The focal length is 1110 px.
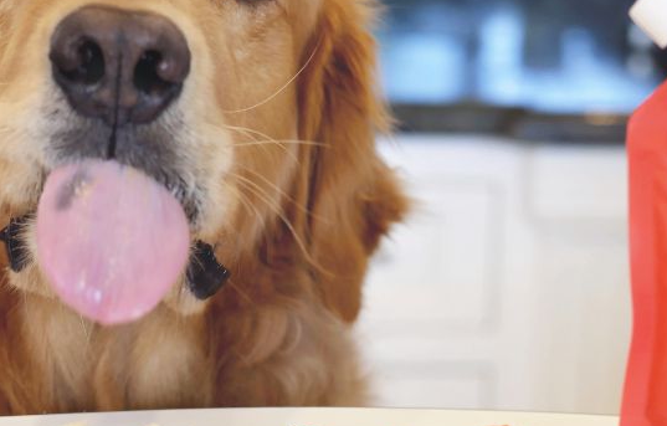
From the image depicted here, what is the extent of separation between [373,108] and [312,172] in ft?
0.31

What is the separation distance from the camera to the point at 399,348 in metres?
2.10

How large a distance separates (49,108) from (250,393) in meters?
0.34

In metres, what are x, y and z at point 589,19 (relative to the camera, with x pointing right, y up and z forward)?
(0.63, 0.48, 2.68)

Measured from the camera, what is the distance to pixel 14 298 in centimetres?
94

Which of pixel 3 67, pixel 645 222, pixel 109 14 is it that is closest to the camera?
pixel 645 222

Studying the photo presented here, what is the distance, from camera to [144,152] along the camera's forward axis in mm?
785

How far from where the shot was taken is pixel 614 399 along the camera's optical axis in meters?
2.14

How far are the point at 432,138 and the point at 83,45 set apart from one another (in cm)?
131

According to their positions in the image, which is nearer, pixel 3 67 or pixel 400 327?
pixel 3 67

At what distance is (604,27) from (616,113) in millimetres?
730

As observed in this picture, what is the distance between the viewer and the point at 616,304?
2.08 m

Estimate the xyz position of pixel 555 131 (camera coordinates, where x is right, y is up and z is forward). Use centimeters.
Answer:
(40, 15, 198)

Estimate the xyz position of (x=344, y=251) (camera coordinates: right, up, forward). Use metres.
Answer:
(0.01, -0.04, 1.06)

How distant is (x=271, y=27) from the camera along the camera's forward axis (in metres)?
1.01

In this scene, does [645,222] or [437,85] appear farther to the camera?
[437,85]

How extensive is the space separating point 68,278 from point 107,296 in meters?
0.03

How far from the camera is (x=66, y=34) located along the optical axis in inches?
29.2

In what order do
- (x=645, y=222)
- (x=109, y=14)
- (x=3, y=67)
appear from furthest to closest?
1. (x=3, y=67)
2. (x=109, y=14)
3. (x=645, y=222)

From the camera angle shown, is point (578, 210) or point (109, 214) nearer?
point (109, 214)

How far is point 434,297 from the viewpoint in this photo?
6.83 ft

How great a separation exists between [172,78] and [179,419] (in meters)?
0.23

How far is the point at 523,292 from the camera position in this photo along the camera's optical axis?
6.85ft
